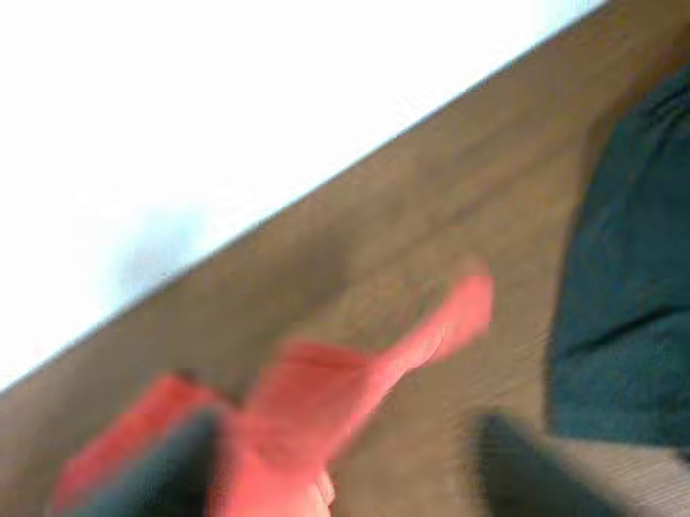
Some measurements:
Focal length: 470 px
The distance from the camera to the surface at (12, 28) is 0.245 m.
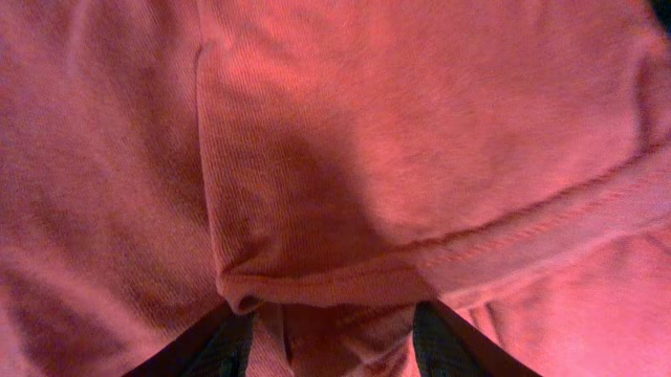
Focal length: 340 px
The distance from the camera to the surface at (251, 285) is 0.090 m.
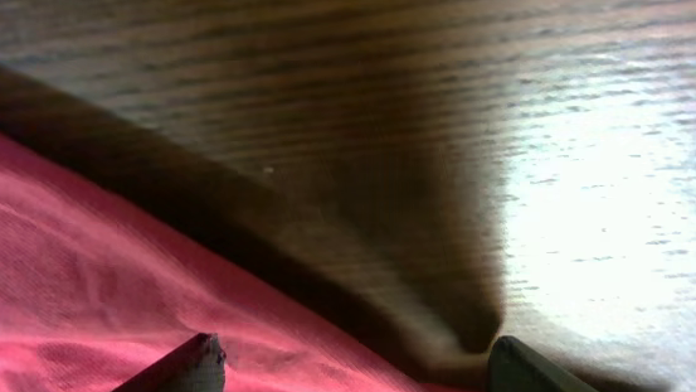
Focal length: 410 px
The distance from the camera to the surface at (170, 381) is 0.069 m.
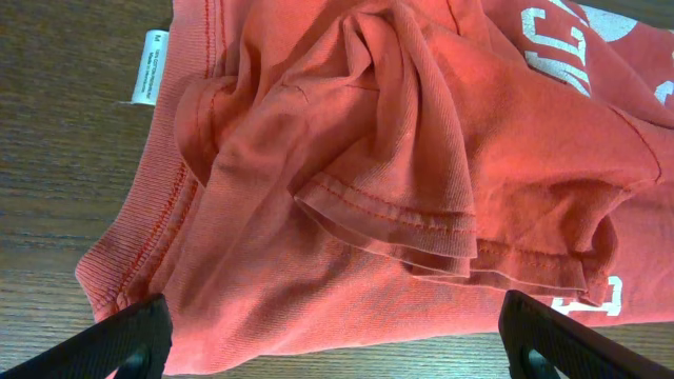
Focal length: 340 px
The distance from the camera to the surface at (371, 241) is 0.131 m.
